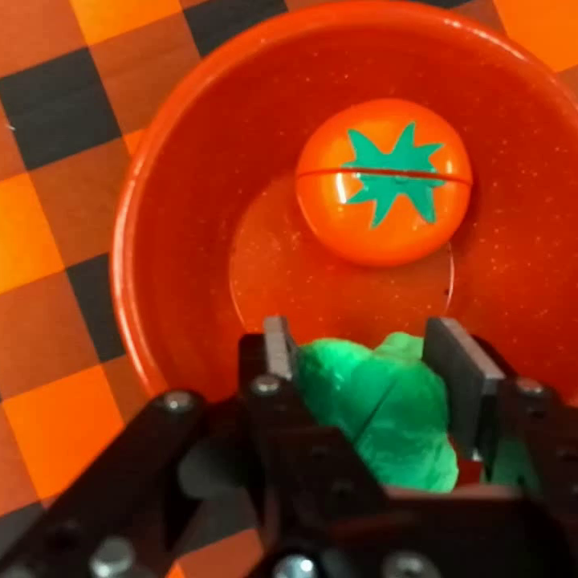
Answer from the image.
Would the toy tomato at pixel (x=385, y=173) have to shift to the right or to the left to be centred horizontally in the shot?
left
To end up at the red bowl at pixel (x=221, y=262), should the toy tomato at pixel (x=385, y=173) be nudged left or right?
left
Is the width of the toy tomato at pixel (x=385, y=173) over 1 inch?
yes
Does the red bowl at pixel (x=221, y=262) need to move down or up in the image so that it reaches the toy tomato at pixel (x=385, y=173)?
up
